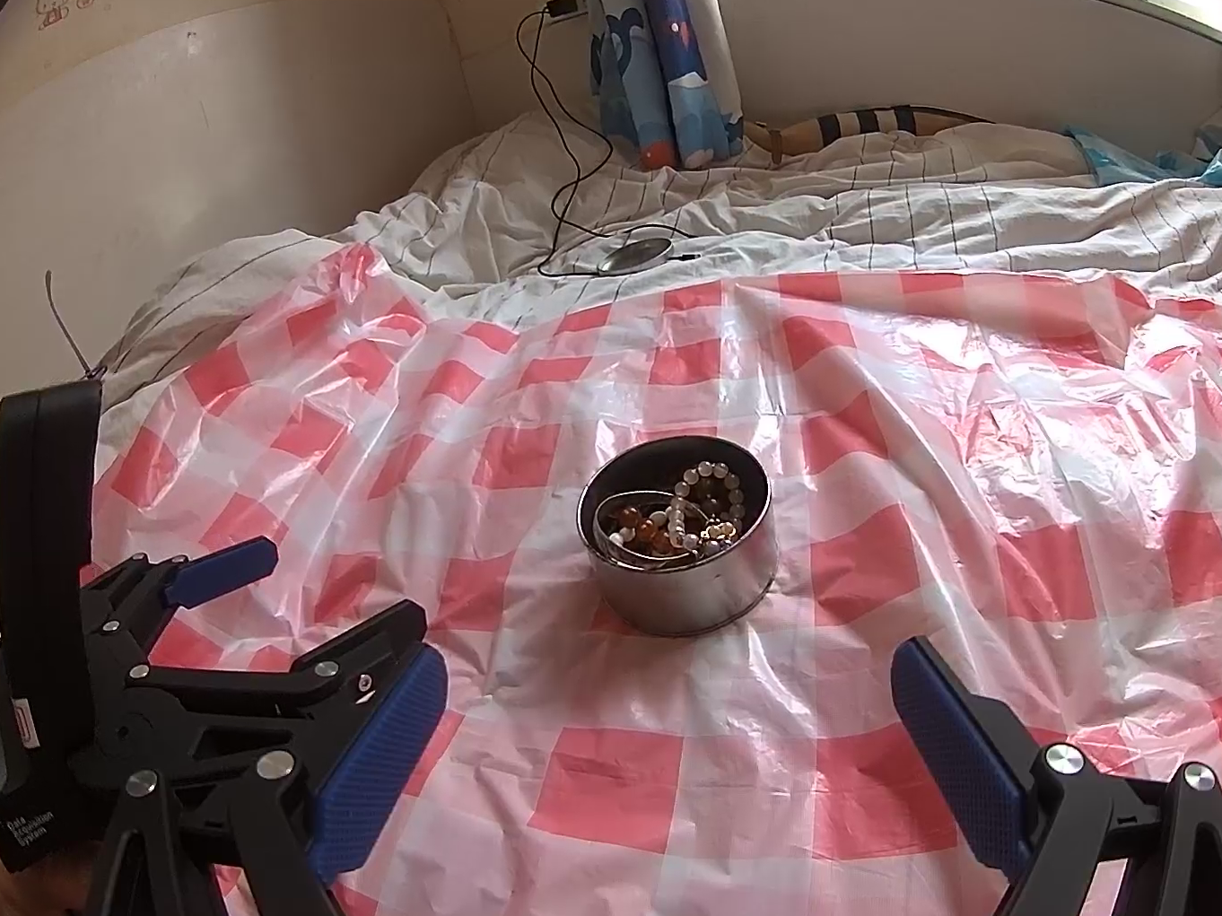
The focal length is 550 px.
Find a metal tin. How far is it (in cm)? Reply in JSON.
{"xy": [693, 599], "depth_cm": 25.0}
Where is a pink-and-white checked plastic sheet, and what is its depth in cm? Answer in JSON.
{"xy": [1122, 502], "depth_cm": 23.1}
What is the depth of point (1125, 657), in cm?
18.7
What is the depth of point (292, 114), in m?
0.596
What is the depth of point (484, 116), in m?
1.000
